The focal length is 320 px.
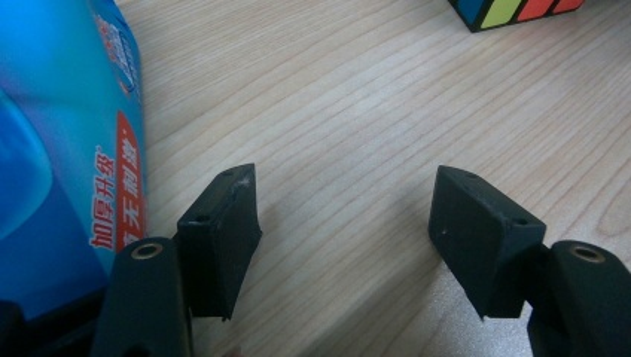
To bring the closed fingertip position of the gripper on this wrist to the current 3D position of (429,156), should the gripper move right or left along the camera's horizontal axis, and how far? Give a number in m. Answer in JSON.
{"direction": "right", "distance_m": 0.032}

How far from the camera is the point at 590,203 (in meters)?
0.11

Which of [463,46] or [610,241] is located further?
[463,46]

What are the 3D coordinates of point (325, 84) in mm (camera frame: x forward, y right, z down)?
(135, 4, -40)

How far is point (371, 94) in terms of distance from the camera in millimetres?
132

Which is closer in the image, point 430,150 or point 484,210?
point 484,210

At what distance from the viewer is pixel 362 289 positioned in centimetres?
9.9

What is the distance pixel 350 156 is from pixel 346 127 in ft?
0.04

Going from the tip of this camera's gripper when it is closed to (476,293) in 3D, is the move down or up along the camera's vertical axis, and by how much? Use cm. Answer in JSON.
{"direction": "down", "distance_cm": 1.8}

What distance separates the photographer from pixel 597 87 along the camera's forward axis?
132mm

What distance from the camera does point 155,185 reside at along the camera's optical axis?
0.379 ft

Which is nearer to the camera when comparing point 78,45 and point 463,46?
point 78,45

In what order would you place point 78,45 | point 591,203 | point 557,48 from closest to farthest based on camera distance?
point 78,45 < point 591,203 < point 557,48

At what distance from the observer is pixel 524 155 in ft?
0.39

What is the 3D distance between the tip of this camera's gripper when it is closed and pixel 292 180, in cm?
1.9

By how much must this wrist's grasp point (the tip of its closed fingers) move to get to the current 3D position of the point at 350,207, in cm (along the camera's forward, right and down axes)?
(-0.3, 0.2, 0.2)

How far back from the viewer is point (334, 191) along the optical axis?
114 millimetres

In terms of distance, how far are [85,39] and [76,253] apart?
0.06 m

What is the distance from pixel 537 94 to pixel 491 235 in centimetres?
9.6

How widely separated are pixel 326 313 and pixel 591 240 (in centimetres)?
8.9

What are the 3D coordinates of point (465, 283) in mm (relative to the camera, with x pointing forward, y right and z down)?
(77, 36, 25)

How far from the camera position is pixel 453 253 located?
81 mm

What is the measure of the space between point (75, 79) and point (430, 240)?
0.364 feet

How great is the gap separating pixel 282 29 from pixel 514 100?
105 millimetres

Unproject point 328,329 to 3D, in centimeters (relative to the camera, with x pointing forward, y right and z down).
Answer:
(9.4, 0.4, 4.4)

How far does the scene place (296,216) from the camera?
110 millimetres

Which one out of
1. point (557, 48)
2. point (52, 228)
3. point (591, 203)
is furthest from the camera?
point (557, 48)
